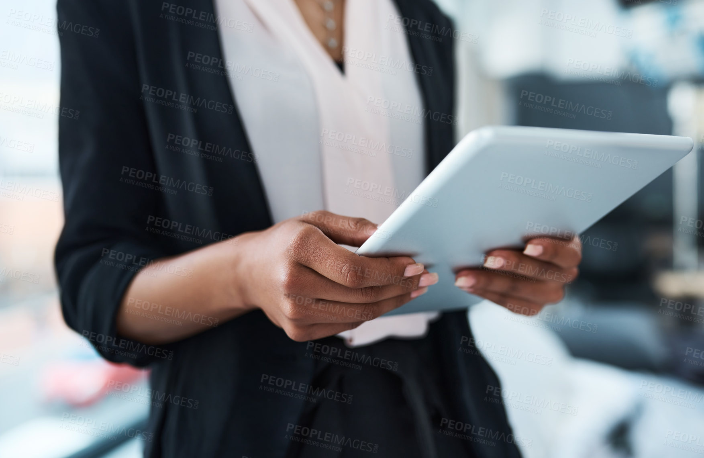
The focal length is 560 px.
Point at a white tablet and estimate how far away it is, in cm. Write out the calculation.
Position in the image: (514, 197)
Opposite edges: (359, 253), (688, 137)
Size in pixels = sqrt((688 - 359)^2 + (253 - 137)^2) = 349 px
Physical size: about 24.0 cm
Depth = focal length * physical size / size in pixels = 560 * 24.0 / 349 = 38.5 cm
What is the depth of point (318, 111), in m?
0.576
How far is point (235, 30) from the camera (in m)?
0.570
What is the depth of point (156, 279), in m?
0.496
